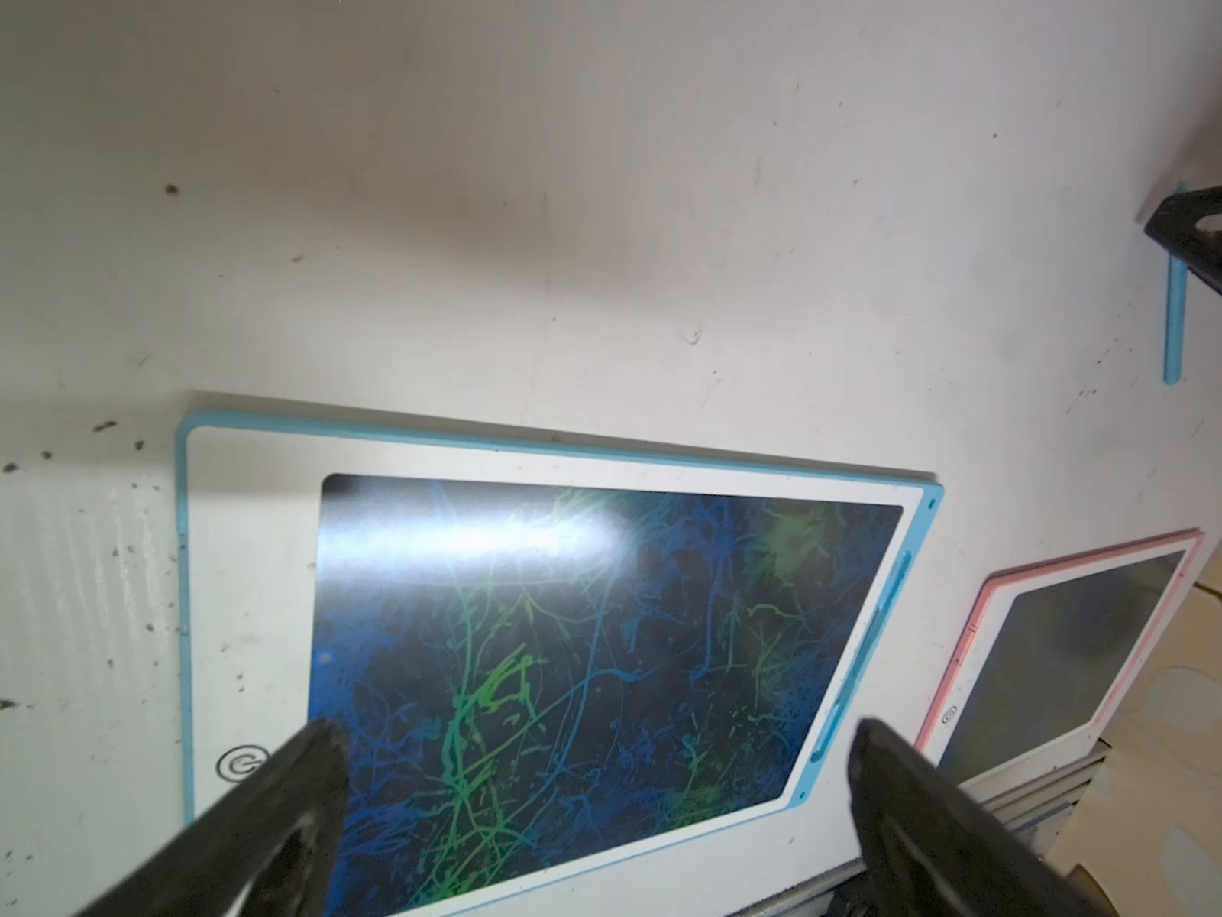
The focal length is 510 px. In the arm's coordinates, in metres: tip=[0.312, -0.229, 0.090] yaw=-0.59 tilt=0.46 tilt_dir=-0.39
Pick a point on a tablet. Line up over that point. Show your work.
Tablet: at (557, 635)
Going straight down, the gripper lands at: (490, 546)
Error right in the picture ≈ 0.020 m
Error up in the picture ≈ -0.039 m
Picture right, in the arm's axes = (cos(yaw), sin(yaw)) = (cos(-0.59), sin(-0.59)) = (0.831, -0.556)
Picture up, in the arm's axes = (-sin(yaw), cos(yaw)) = (0.556, 0.831)
Move = error right * picture right + error up * picture up = 0.020 * (0.831, -0.556) + (-0.039) * (0.556, 0.831) = (-0.005, -0.044) m
Goal = tip + move = (0.312, -0.229) + (-0.005, -0.044) = (0.307, -0.273) m
Distance to move = sqrt((-0.005)^2 + (-0.044)^2) = 0.044 m
Already lined up (within 0.02 m)? 0.044 >= 0.02, so no
